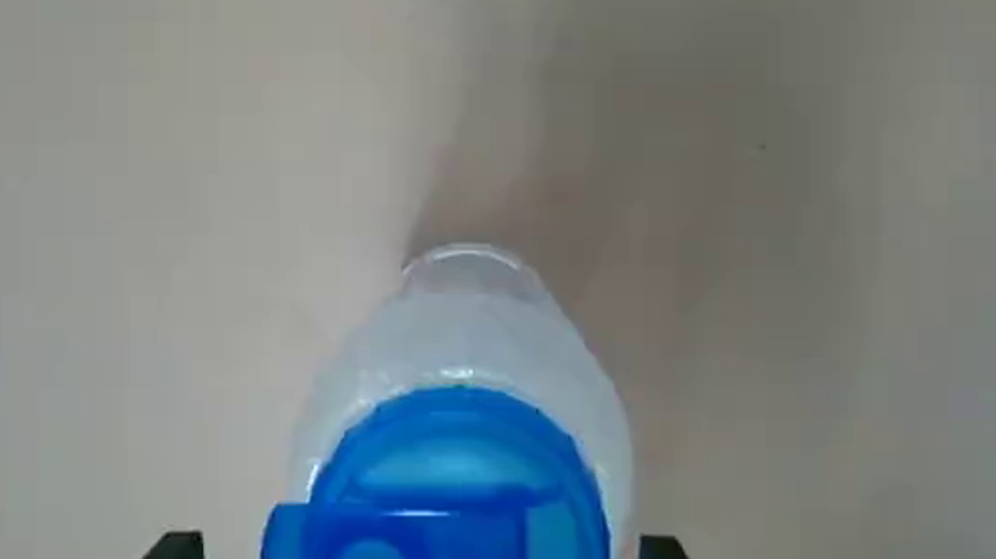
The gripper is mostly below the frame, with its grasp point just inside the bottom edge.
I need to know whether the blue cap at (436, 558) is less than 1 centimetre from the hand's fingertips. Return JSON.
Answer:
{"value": false}
